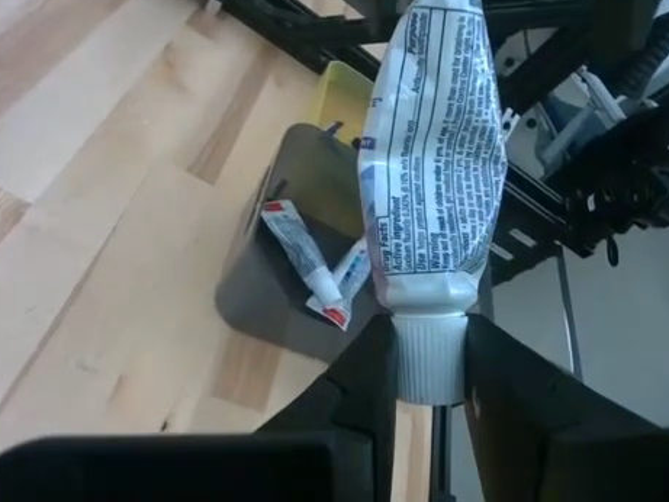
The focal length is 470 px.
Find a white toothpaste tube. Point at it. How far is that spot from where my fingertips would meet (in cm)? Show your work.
Where the fingertips would meet: pixel (431, 327), depth ≈ 11.0 cm
White toothpaste tube: pixel (431, 153), depth ≈ 9.7 cm
Forward = object depth - fingertip depth = 9.7 - 11.0 = -1.3 cm
Right of the fingertips ≈ -0.1 cm
Down from the fingertips ≈ -3.8 cm
Distance = sqrt(forward^2 + right^2 + down^2) = sqrt((-1.3)^2 + (-0.1)^2 + (-3.8)^2) = 4.0 cm
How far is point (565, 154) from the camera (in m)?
1.93
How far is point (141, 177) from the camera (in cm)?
33.4
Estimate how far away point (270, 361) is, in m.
0.33
